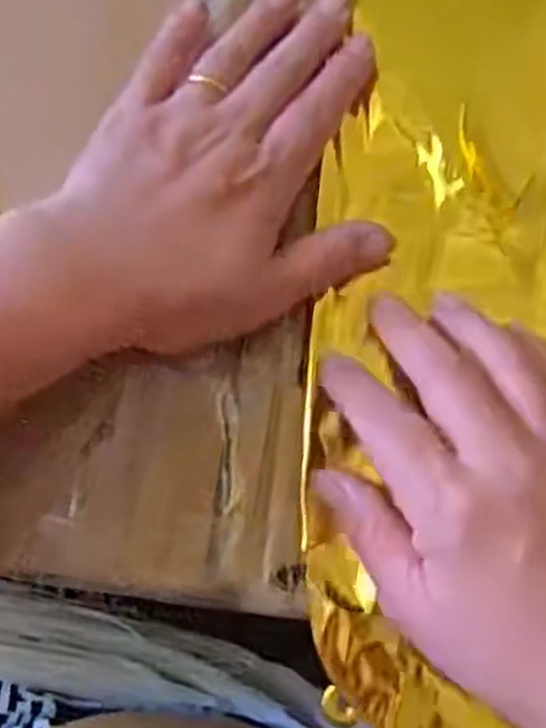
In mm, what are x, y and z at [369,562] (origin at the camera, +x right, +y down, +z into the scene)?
(32, 67, 303)

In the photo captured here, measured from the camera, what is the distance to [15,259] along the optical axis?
0.299 metres

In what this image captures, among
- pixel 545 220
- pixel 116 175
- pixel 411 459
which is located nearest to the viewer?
pixel 411 459

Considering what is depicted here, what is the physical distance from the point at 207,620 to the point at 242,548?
0.278 meters

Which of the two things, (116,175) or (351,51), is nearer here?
(116,175)

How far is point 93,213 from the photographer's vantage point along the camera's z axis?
0.307 m

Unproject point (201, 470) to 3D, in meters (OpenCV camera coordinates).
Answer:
(-0.026, 0.039, 0.332)

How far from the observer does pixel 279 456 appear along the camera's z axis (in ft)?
1.088

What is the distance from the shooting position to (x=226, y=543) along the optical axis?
328 mm

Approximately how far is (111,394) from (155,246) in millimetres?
57

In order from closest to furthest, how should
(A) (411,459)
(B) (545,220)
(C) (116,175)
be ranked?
(A) (411,459)
(C) (116,175)
(B) (545,220)

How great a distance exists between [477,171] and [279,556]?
6.56 inches

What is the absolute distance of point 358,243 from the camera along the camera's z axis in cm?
33.3

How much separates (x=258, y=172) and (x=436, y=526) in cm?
13.9

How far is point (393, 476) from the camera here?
28.6cm

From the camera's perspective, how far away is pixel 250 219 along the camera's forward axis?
0.319 m

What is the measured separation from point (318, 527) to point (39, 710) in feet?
0.834

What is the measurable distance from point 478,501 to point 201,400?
0.116 m

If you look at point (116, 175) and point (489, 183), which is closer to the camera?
point (116, 175)

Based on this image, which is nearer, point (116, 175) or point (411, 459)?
point (411, 459)

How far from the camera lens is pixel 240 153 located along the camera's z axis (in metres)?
0.322

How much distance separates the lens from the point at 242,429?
334mm

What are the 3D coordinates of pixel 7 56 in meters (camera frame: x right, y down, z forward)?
(-0.107, -0.125, 0.360)
